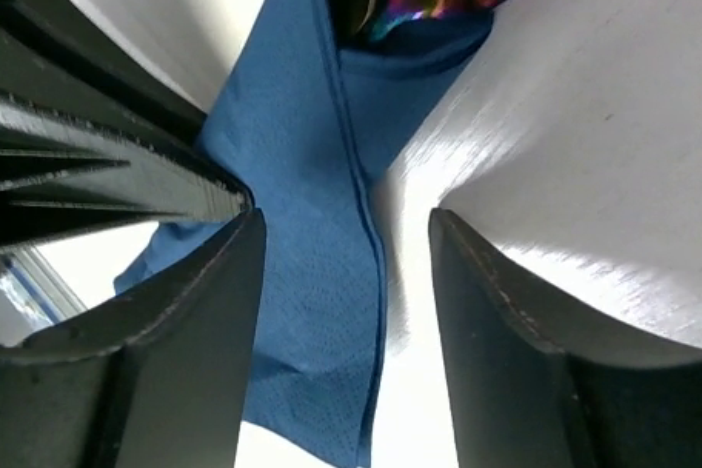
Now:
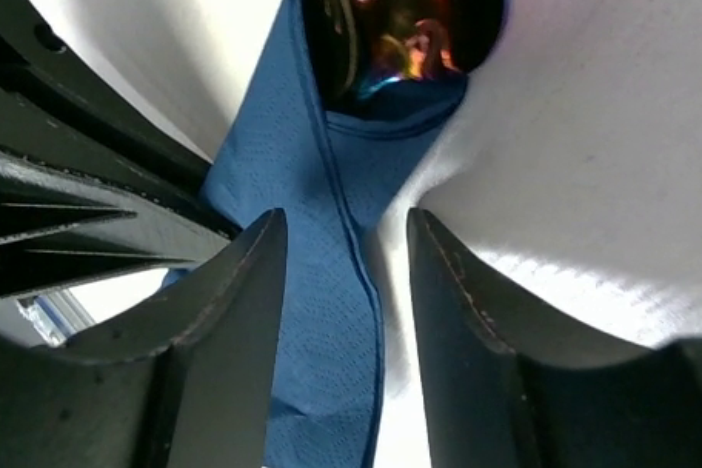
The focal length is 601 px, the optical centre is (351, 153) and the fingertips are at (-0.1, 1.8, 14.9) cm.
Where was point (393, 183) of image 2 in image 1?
[408, 127]
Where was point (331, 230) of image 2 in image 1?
[337, 178]
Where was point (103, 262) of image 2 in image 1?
[93, 215]
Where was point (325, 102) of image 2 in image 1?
[339, 39]
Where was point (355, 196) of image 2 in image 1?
[366, 141]
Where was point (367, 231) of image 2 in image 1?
[376, 179]
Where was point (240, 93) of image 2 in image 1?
[241, 39]
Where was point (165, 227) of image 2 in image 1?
[159, 177]
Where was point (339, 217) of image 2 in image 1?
[347, 164]
